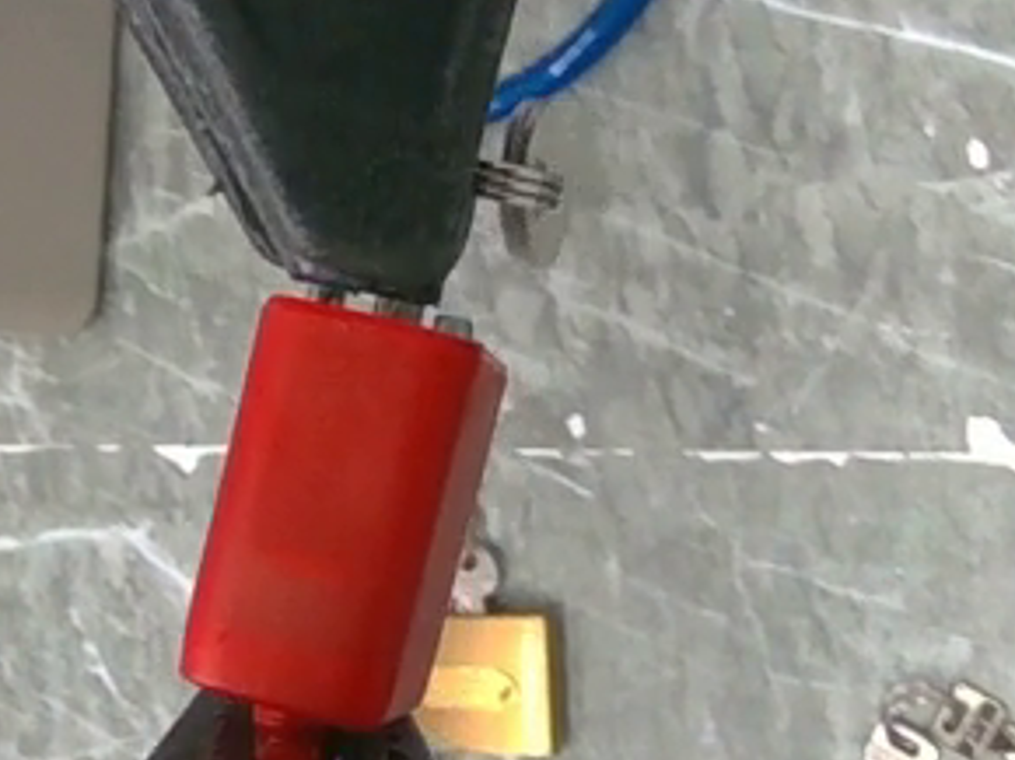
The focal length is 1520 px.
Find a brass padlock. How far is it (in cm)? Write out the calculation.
Position in the image: (491, 681)
Opposite edges: (491, 614), (491, 754)
Span in the image = 754 - 614 = 140 px
Actual span ≈ 4.5 cm
Depth = focal length × actual span / span in the image = 1520 × 4.5 / 140 = 48.9 cm
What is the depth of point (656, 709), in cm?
47.5
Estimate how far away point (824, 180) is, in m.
0.443
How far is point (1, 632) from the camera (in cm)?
62.9
